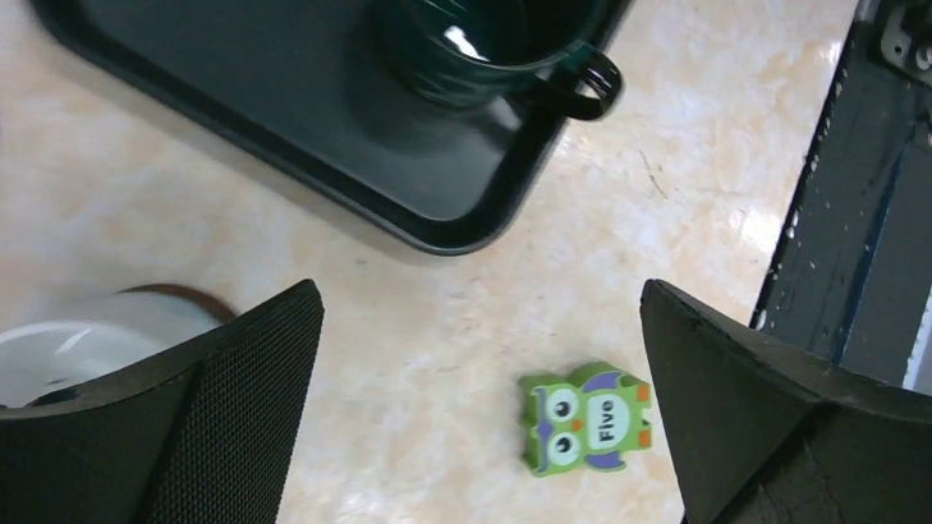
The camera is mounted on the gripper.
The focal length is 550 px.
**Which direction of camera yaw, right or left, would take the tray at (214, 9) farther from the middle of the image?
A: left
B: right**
B

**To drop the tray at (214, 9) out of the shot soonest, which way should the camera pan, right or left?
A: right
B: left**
A

